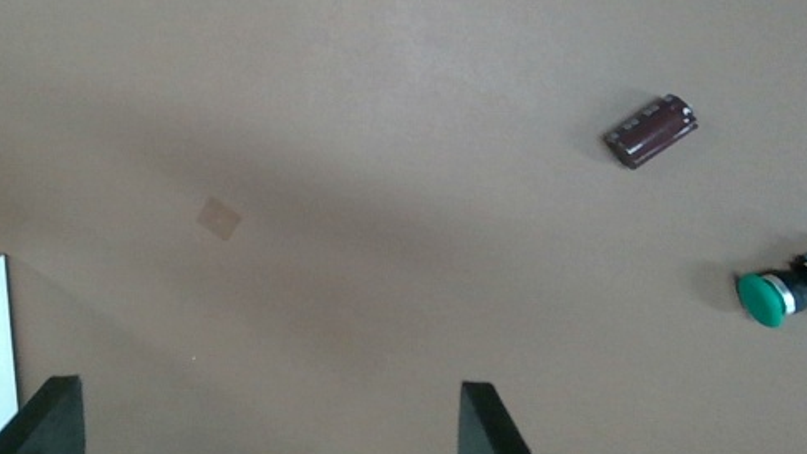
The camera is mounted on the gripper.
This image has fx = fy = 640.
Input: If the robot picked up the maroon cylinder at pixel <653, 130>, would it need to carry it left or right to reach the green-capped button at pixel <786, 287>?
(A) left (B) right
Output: B
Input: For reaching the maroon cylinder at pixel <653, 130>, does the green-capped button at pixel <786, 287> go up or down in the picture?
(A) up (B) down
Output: A
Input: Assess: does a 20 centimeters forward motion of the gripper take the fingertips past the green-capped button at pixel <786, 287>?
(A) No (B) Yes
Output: A
